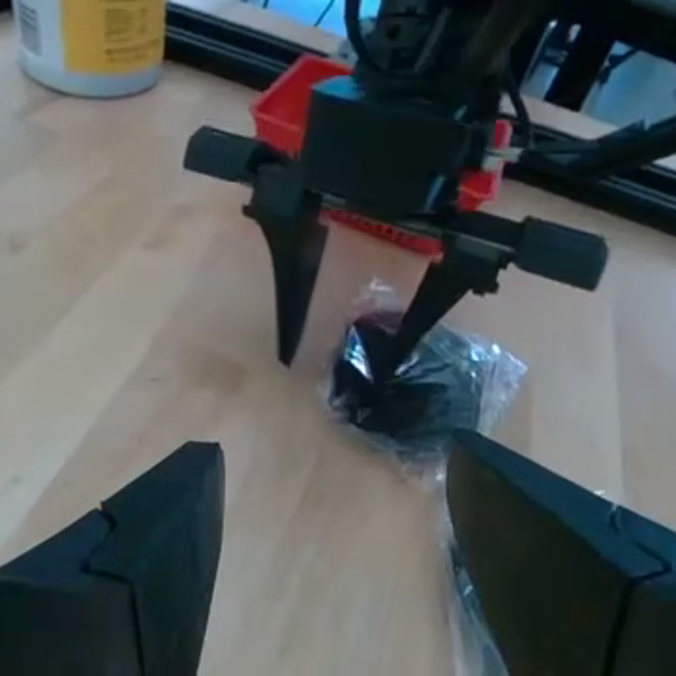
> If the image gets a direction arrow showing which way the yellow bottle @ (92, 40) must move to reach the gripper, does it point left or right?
right
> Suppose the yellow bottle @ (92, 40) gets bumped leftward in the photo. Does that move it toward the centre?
no
